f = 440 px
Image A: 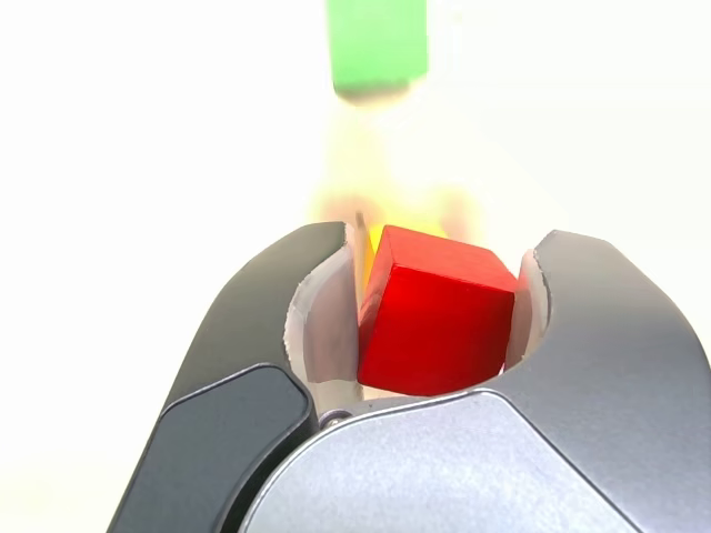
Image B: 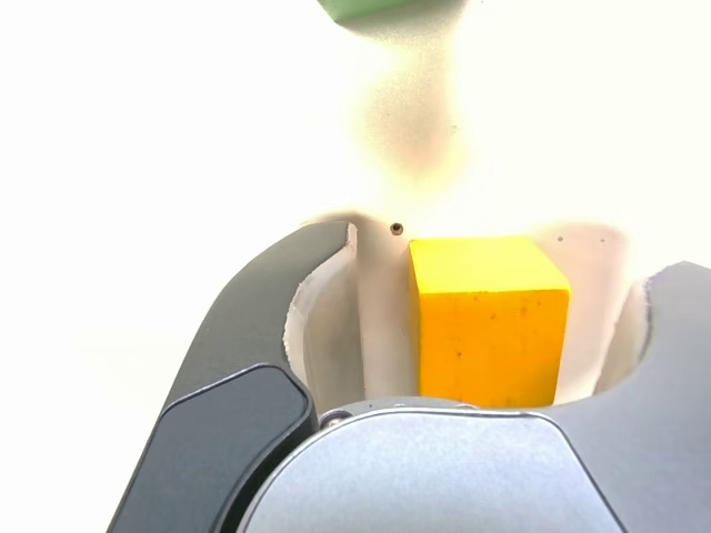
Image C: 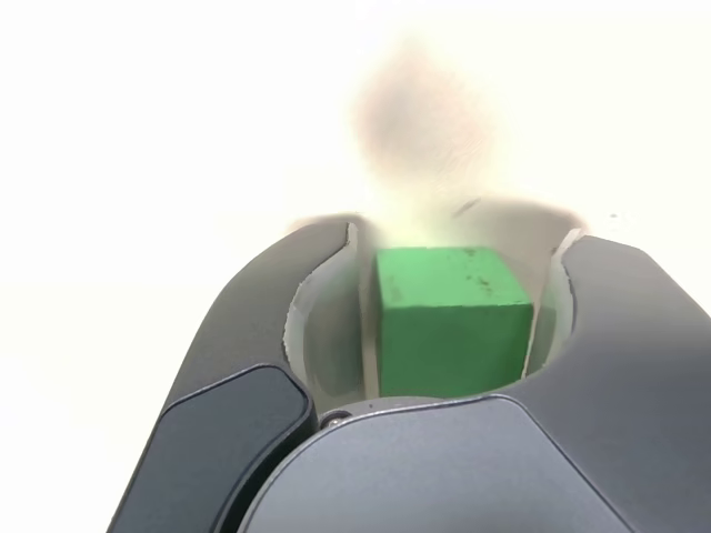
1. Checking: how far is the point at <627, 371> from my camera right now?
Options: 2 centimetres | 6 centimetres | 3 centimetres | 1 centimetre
6 centimetres
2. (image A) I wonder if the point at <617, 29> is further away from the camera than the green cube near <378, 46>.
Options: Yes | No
Yes
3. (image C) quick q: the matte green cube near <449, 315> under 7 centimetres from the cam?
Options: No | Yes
No
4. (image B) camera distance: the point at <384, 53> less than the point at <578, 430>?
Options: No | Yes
No
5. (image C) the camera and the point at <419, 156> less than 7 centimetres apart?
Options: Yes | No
No
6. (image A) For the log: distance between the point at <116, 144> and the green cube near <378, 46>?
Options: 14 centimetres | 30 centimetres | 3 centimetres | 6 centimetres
14 centimetres
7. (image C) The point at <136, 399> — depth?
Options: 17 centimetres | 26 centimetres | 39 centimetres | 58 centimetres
17 centimetres
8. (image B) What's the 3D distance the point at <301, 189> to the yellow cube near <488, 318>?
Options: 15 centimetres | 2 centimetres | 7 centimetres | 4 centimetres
7 centimetres
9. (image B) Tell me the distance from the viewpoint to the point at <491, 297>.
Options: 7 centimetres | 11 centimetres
11 centimetres
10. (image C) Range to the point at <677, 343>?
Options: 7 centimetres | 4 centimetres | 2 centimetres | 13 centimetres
7 centimetres
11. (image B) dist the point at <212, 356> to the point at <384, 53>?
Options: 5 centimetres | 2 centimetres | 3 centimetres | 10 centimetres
10 centimetres
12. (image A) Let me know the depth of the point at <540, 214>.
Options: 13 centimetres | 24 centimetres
24 centimetres
